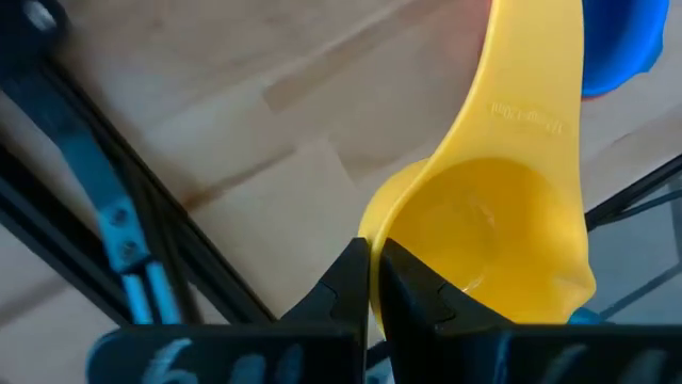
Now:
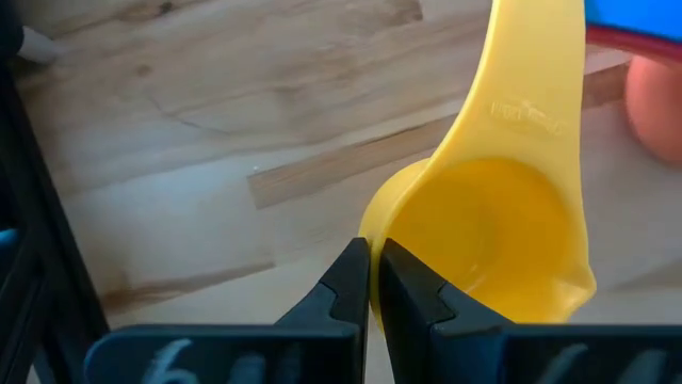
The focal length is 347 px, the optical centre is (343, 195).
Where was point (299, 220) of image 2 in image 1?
[304, 115]
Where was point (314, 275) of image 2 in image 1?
[323, 151]
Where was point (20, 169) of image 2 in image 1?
[96, 127]
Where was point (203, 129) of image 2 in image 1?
[216, 64]
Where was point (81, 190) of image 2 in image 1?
[139, 133]
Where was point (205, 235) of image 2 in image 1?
[240, 142]
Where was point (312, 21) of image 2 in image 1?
out of view
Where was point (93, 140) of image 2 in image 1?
[134, 92]
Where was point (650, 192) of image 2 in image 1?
hidden
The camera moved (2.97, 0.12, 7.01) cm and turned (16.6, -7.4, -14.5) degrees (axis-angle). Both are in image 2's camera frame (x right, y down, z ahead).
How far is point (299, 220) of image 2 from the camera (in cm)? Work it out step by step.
Same point in image 1: (304, 115)
Lens distortion: small
With the camera's turn undone = (304, 115) rotated by (-16.6, 7.4, 14.5) degrees = (357, 215)
Parallax in x = 357 - 299 = 58 px
Pixels from centre = 357 - 343 = 14 px
Depth = (focal length · move right - pixels from centre · move ahead) / parallax = (347 · 2.97 - 14 · 7.01) / 58 = (1030.59 - 98.14) / 58 = 932.45 / 58 = 16.1 cm
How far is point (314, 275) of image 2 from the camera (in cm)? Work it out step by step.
Same point in image 1: (323, 151)
Lens distortion: small
With the camera's turn undone = (323, 151) rotated by (-16.6, 7.4, 14.5) degrees = (367, 253)
Parallax in x = 367 - 314 = 53 px
Pixels from centre = 367 - 343 = 24 px
Depth = (focal length · move right - pixels from centre · move ahead) / parallax = (347 · 2.97 - 24 · 7.01) / 53 = (1030.59 - 168.24) / 53 = 862.35 / 53 = 16.3 cm
